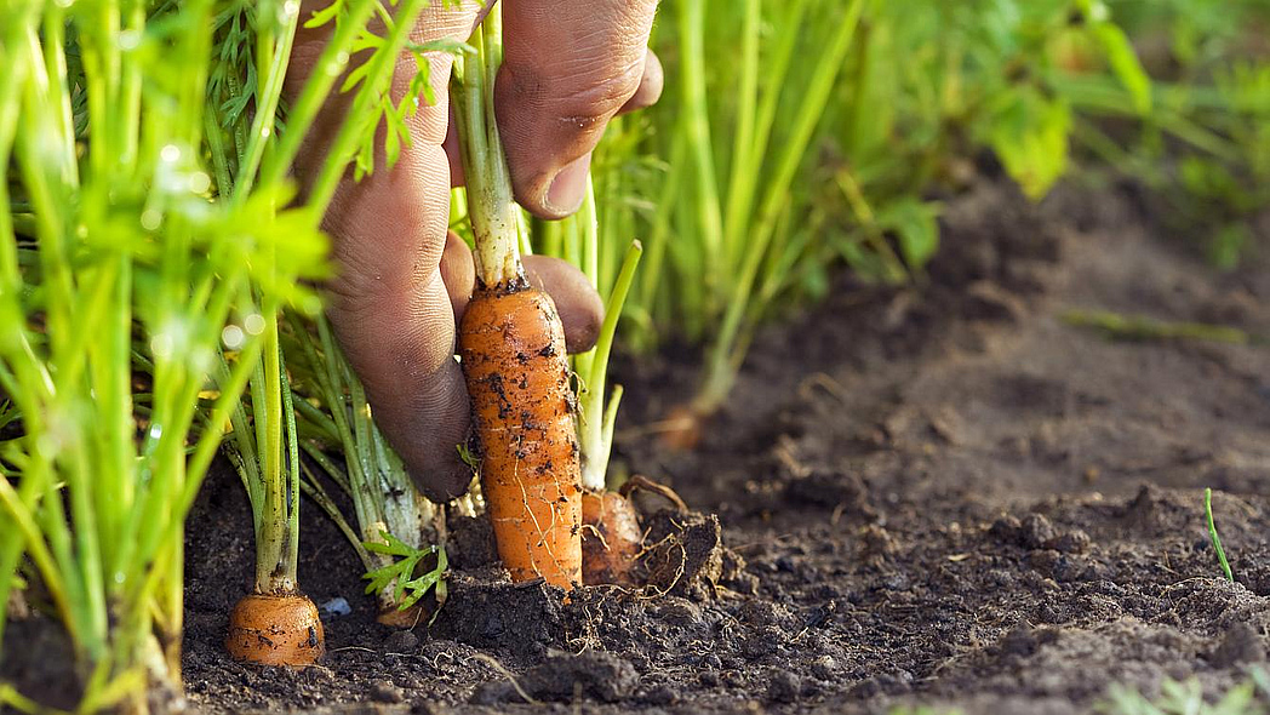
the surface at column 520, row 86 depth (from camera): 28 cm.
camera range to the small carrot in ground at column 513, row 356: 29 cm.
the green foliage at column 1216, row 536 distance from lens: 30 cm.
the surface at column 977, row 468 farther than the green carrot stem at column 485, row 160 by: 11 cm.
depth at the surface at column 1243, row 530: 33 cm.
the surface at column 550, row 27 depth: 27 cm.
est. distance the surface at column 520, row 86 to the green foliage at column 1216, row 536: 13 cm.
